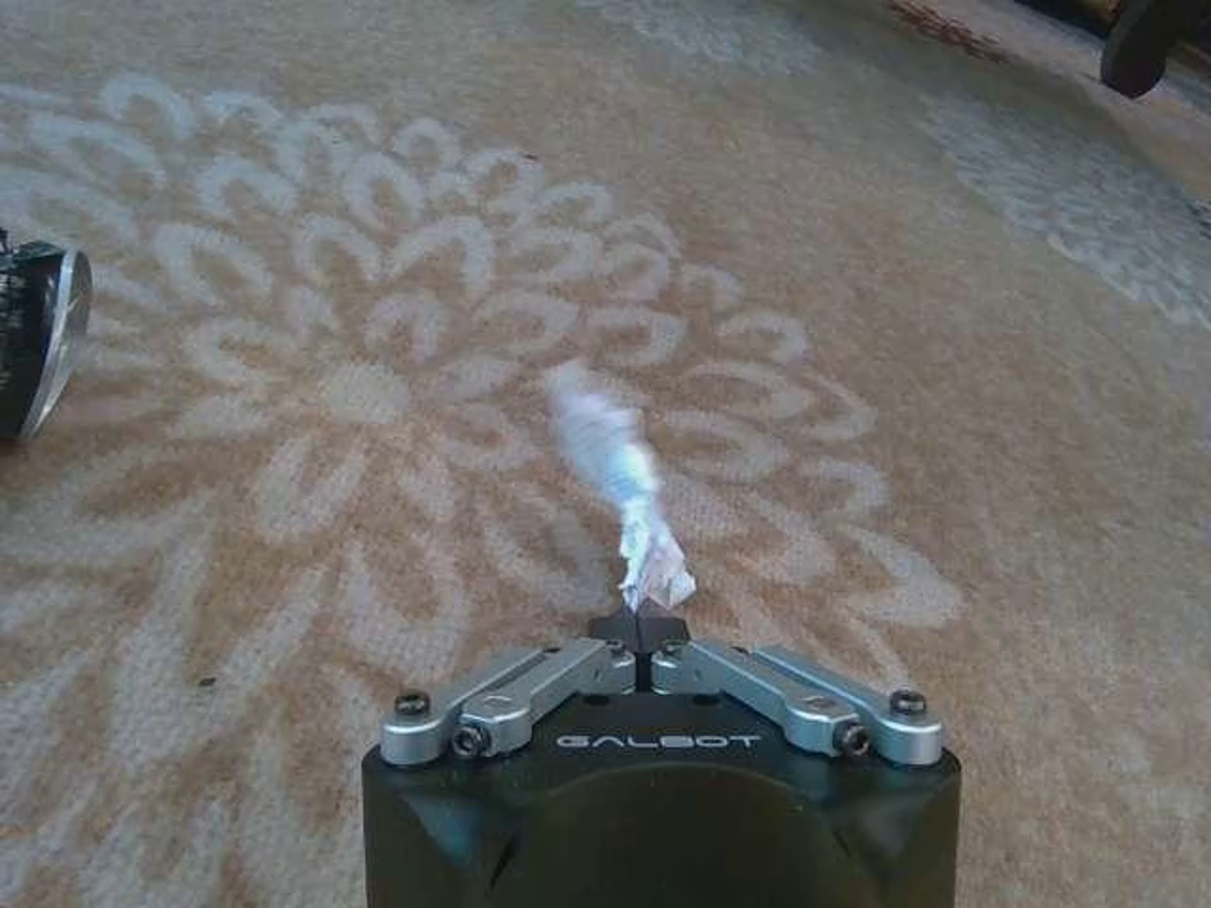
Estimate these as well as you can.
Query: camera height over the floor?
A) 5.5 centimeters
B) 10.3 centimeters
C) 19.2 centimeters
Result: C
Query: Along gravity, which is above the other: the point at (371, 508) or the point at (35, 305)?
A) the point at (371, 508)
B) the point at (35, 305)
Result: B
